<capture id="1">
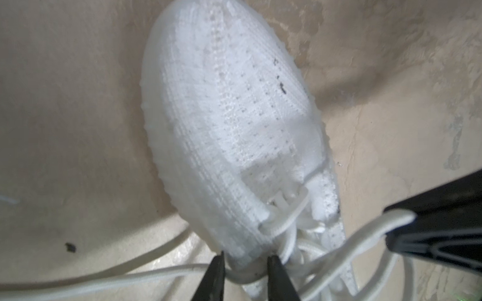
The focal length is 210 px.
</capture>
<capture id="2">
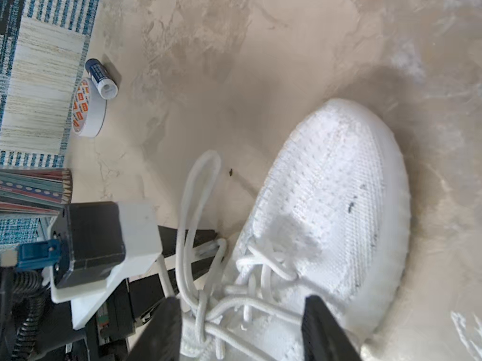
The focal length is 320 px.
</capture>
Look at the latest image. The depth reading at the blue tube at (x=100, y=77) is 456 millimetres.
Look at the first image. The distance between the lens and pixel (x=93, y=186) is 102 millimetres.
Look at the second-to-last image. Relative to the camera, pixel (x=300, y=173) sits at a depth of 106 millimetres.
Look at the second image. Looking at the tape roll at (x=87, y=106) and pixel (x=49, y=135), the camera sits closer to the tape roll at (x=87, y=106).
